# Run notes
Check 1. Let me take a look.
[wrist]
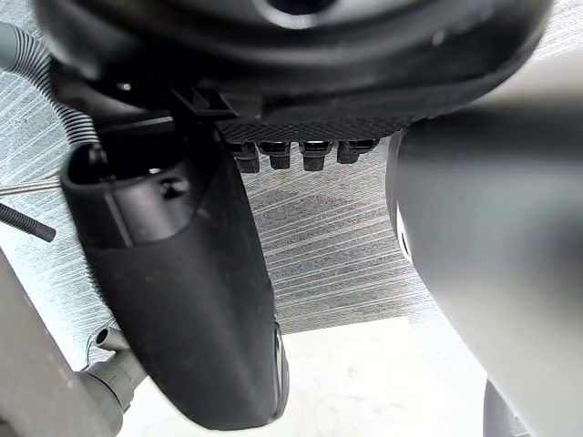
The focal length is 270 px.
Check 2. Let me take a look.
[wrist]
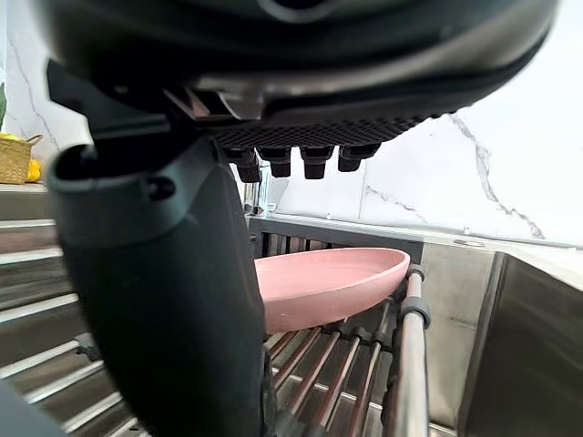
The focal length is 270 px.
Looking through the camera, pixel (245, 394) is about 6.4 centimeters away.
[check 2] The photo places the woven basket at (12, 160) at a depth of 69.5 centimeters.
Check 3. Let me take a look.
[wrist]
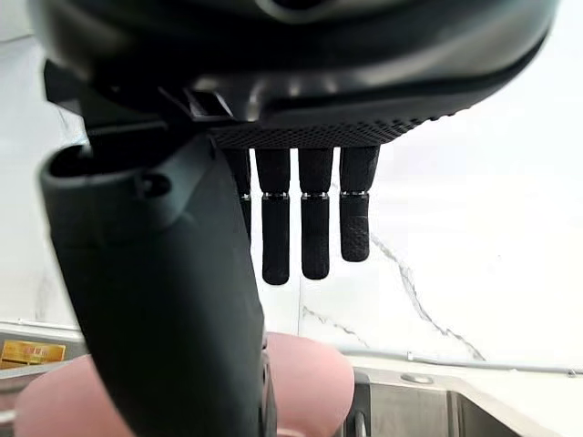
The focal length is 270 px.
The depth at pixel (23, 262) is 53.9 centimeters.
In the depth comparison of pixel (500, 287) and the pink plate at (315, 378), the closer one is the pink plate at (315, 378).
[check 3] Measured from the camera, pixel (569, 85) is 46.4 centimeters away.
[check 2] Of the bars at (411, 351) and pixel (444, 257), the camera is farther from pixel (444, 257).
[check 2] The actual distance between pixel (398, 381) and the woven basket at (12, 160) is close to 100.3 centimeters.
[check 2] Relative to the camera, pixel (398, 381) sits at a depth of 7.9 centimeters.
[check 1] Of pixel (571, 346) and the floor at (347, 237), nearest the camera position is pixel (571, 346).
